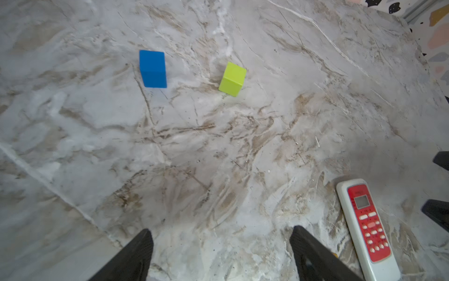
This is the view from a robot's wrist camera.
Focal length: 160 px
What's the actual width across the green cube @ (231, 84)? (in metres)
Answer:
0.030 m
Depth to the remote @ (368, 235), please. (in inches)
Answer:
8.8 in
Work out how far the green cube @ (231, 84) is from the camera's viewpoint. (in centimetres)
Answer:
22.8 cm
